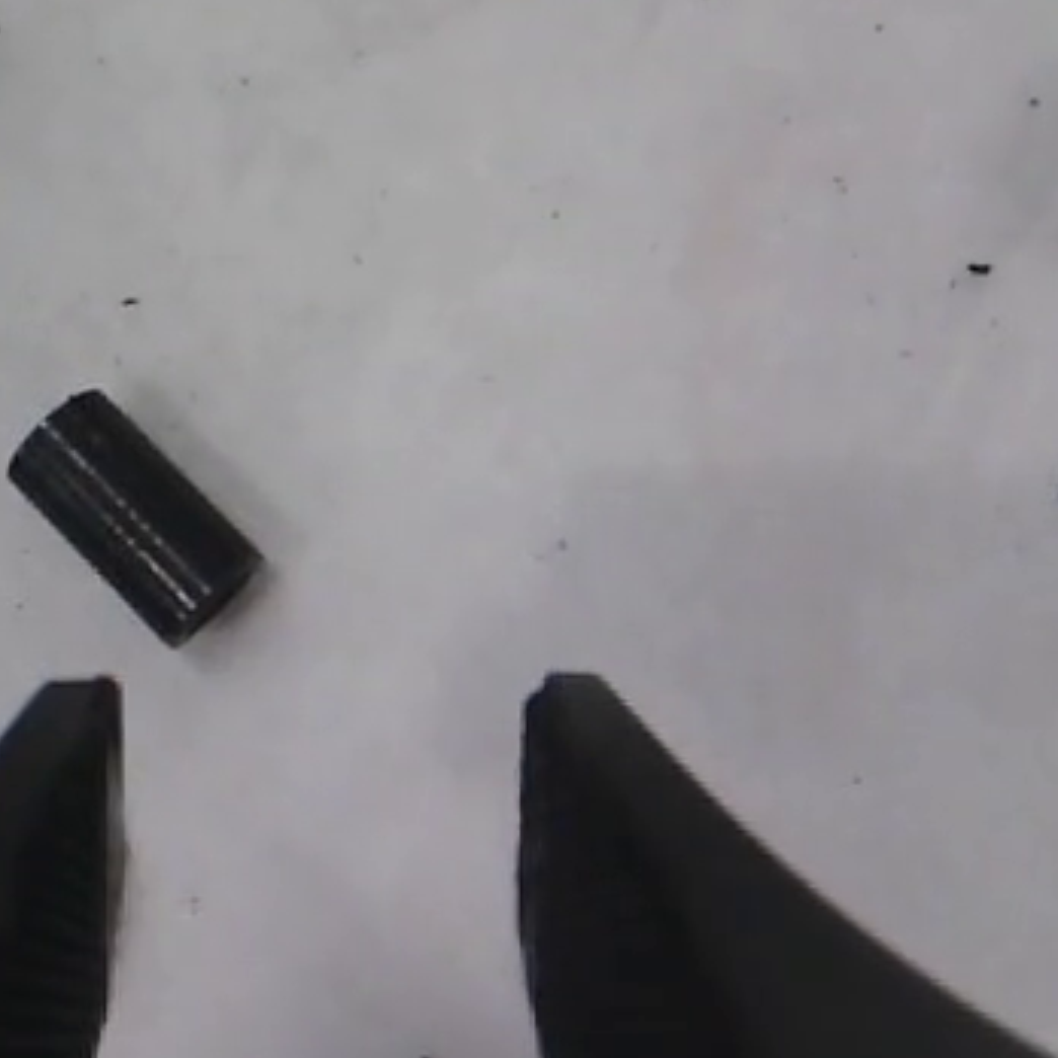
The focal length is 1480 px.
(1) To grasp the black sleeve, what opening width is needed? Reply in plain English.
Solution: A gripper closing on the black sleeve needs an opening of about 0.7 inches.
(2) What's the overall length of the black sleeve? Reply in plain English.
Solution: The estimated length of the black sleeve is 1.4 inches.
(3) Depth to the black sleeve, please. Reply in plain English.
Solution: Along the camera's viewing axis, the black sleeve is 7.8 inches out.
